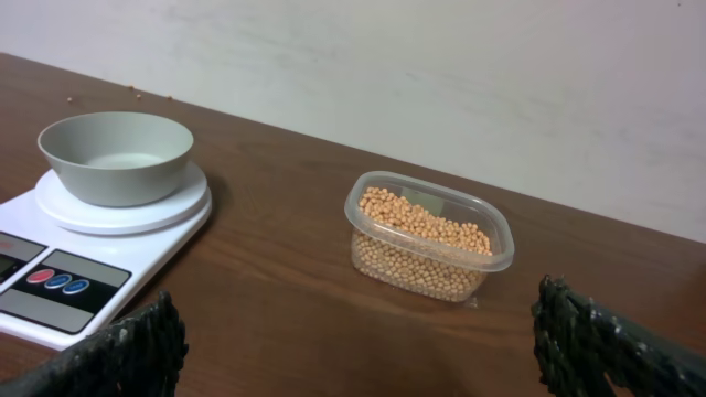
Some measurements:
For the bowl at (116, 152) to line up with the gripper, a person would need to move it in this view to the right.
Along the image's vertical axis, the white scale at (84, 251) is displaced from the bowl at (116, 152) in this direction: down.
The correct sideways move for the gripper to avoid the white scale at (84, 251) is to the right.
